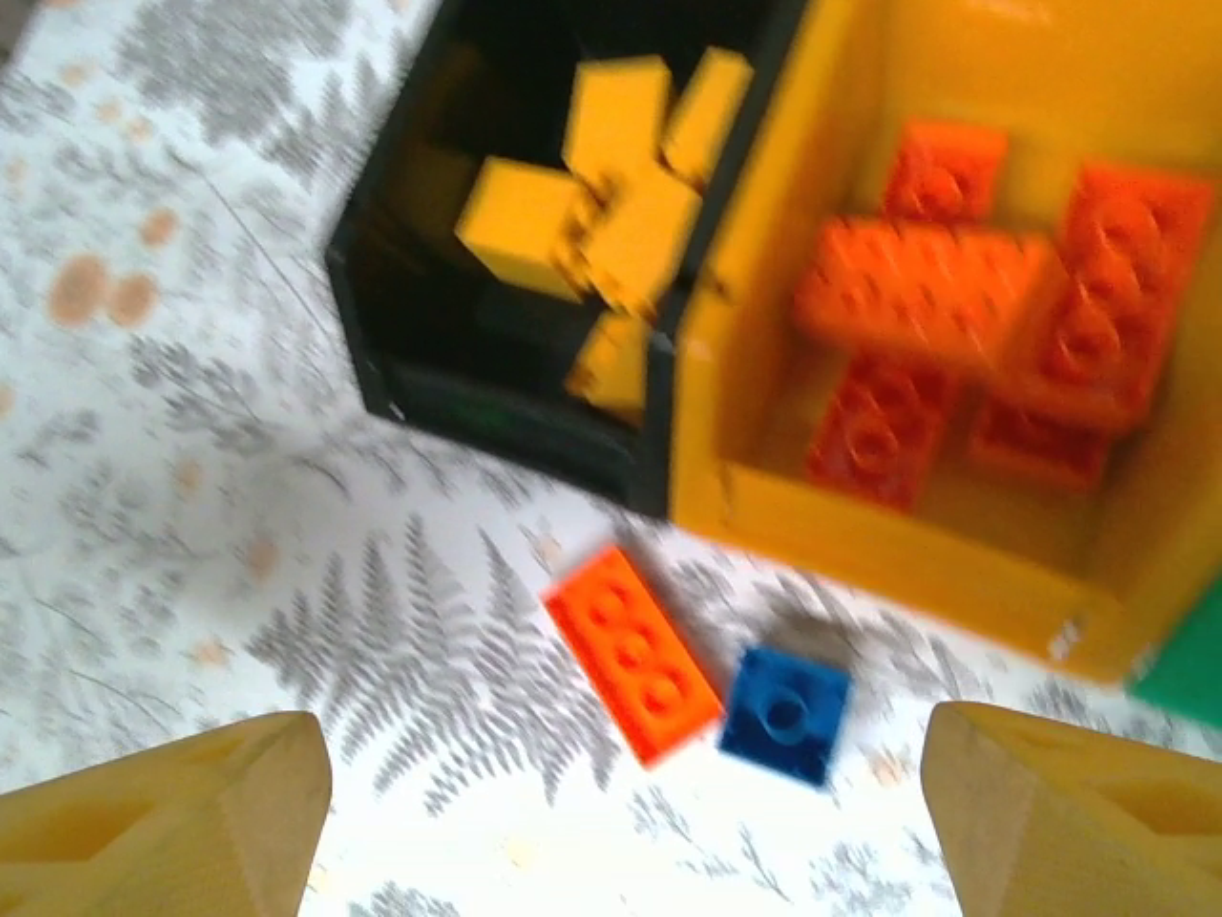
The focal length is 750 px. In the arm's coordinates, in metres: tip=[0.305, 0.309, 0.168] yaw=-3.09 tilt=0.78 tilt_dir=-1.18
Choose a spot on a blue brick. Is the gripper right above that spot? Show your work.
Blue brick: pixel (787, 698)
Where the gripper would land: (766, 704)
Offset right in the picture: about 0.006 m
Offset up in the picture: about 0.001 m
Picture right, in the arm's axes = (cos(yaw), sin(yaw)) = (cos(-3.09), sin(-3.09)) = (-0.999, -0.052)
Picture up, in the arm's axes = (-sin(yaw), cos(yaw)) = (0.052, -0.999)
Move = offset right * picture right + offset up * picture up = 0.006 * (-0.999, -0.052) + 0.001 * (0.052, -0.999) = (-0.006, -0.001) m
Target = tip + move = (0.305, 0.309) + (-0.006, -0.001) = (0.299, 0.308) m
Distance to move = sqrt((-0.006)^2 + (-0.001)^2) = 0.006 m
Lined up (within 0.02 m)? 0.006 < 0.02, so yes
